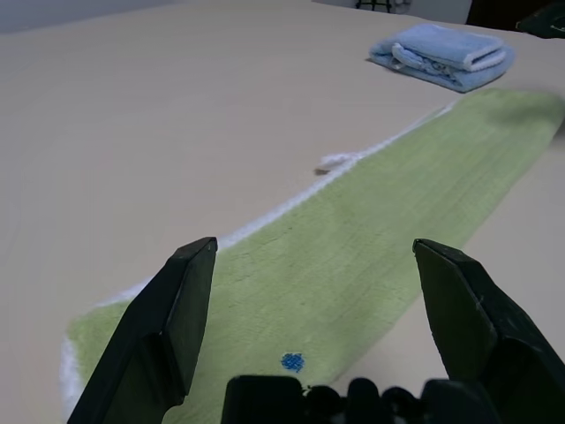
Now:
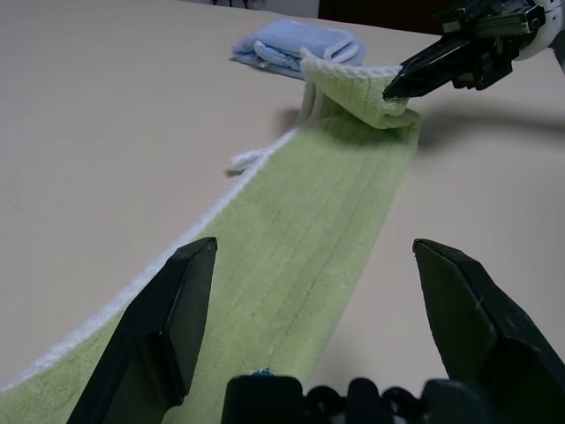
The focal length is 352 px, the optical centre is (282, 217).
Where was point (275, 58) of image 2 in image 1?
[412, 61]
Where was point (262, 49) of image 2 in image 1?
[400, 51]
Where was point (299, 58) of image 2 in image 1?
[436, 62]
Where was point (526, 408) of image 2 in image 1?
on the gripper
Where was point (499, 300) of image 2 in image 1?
on the gripper
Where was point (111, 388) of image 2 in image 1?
on the gripper
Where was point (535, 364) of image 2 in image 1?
on the gripper
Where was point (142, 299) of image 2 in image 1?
on the gripper
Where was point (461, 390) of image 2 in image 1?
on the gripper
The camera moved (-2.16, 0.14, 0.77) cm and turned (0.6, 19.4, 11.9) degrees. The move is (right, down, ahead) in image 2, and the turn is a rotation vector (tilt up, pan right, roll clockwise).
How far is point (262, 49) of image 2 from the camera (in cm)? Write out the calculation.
Match in image 1: (400, 51)
Lens distortion: small
Corrected for the turn = (400, 51) rotated by (-0.6, -19.4, -11.9) degrees = (243, 54)
Disparity in x = 243 - 262 = -19 px
Pixels from centre = 243 - 282 = -39 px
Depth = (focal length * move right - pixels from centre * move ahead) / disparity = (352 * (-2.16) - (-39) * 0.77) / (-19) = (-760.32 - (-30.03)) / (-19) = -730.29 / (-19) = 38.4 cm
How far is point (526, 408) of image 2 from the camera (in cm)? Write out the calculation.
Match in image 1: it moves with the camera, so can't triangulate
Depth ~ 6.8 cm
